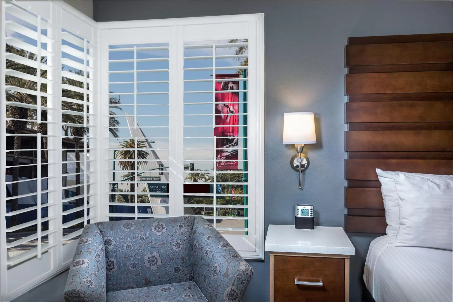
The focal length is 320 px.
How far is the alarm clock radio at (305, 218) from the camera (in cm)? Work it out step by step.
Opposite edges: (304, 204), (304, 229)
Real size ~ 17.4 cm
Apparent size = 229 - 204 = 25 px
Distance = focal length * real size / apparent size = 320 * 17.4 / 25 = 222.7 cm
